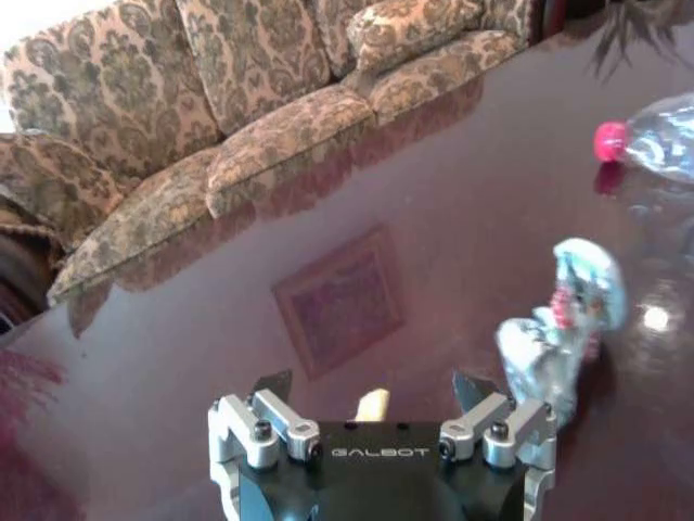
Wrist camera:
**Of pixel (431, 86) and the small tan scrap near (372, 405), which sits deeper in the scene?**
pixel (431, 86)

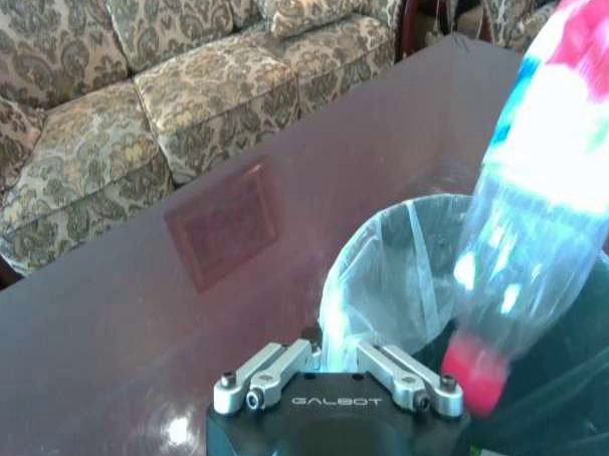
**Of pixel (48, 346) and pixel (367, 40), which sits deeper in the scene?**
pixel (367, 40)

